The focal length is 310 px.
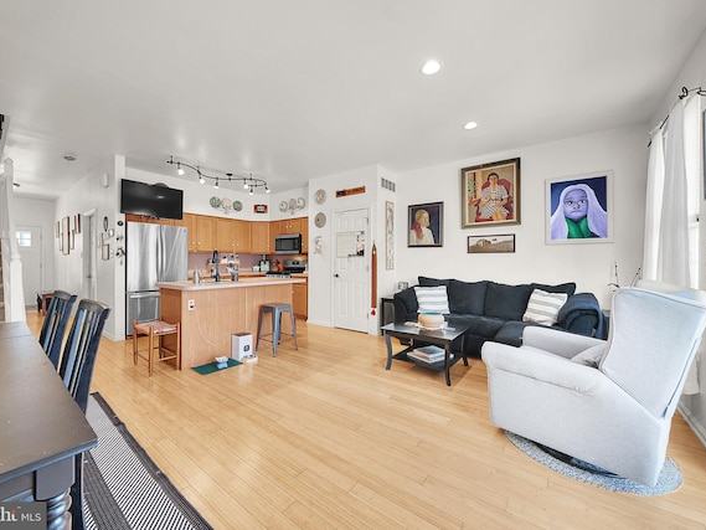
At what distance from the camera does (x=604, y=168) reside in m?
3.59

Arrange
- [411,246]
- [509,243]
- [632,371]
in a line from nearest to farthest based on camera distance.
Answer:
[632,371] → [509,243] → [411,246]

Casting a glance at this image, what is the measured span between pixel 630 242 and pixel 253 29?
4.28 meters

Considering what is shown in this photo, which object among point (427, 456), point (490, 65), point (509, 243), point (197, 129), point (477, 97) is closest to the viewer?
point (427, 456)

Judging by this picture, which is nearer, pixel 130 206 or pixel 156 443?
pixel 156 443

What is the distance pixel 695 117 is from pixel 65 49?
436cm

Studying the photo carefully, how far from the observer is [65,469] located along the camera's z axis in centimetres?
63

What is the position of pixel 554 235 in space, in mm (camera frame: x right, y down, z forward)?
(2546, -376, 3889)

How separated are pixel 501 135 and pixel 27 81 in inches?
180

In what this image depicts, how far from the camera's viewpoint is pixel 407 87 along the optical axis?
2.67 metres

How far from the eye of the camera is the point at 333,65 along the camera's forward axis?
2384mm

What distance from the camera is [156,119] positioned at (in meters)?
3.27

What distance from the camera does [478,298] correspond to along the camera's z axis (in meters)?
4.20

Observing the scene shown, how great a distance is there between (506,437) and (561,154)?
11.4 ft

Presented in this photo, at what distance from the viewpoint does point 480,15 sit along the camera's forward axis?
189cm

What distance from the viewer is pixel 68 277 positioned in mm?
6517

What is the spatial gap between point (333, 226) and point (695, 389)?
455 centimetres

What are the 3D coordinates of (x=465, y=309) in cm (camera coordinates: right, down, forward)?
(155, 61, 422)

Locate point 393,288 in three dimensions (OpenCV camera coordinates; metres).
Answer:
(0.70, 0.40, 5.26)

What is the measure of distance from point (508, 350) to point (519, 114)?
2.55 metres

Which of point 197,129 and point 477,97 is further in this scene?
point 197,129

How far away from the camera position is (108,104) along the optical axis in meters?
2.97
